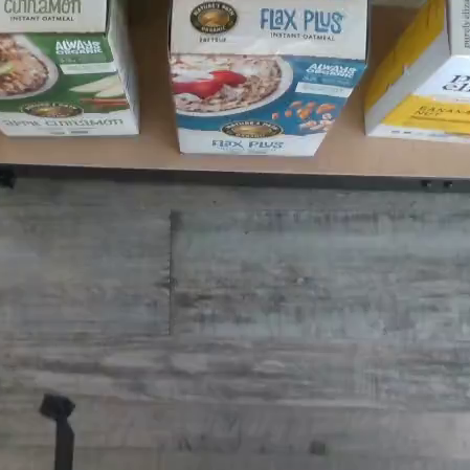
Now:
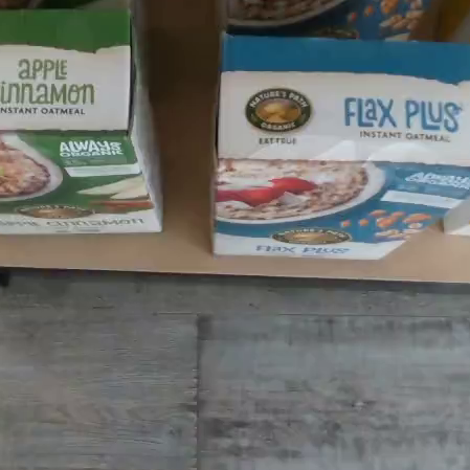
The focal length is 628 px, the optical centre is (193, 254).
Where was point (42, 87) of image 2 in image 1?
[42, 1]
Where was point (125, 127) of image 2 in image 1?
[103, 30]
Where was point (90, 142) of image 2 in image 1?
[78, 42]
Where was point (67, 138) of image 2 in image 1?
[61, 38]
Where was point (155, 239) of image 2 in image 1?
[134, 142]
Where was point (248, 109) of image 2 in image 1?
[192, 16]
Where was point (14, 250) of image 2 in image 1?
[18, 150]
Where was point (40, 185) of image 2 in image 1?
[41, 82]
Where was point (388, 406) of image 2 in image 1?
[323, 282]
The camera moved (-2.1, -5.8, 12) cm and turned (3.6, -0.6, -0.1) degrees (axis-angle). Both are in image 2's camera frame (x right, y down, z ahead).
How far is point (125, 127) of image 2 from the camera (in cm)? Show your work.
Same point in image 1: (103, 30)
Lens distortion: small
With the camera's turn undone = (103, 30) rotated by (-3.6, 0.6, 0.1) degrees = (112, 74)
Disparity in y = 74 - 127 = -53 px
Pixels from centre = 74 - 254 = -180 px
Depth = (focal length · move down - pixels from centre · move ahead) / disparity = (628 · (-5.8) - (-180) · 12) / (-53) = (-3642.4 - (-2160)) / (-53) = -1482.4 / (-53) = 28.0 cm
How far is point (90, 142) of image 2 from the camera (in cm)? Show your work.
Same point in image 1: (78, 42)
Lens distortion: small
With the camera's turn undone = (78, 42) rotated by (-3.6, 0.6, 0.1) degrees = (87, 85)
Disparity in y = 85 - 142 = -57 px
Pixels from centre = 85 - 254 = -169 px
Depth = (focal length · move down - pixels from centre · move ahead) / disparity = (628 · (-5.8) - (-169) · 12) / (-57) = (-3642.4 - (-2028)) / (-57) = -1614.4 / (-57) = 28.3 cm
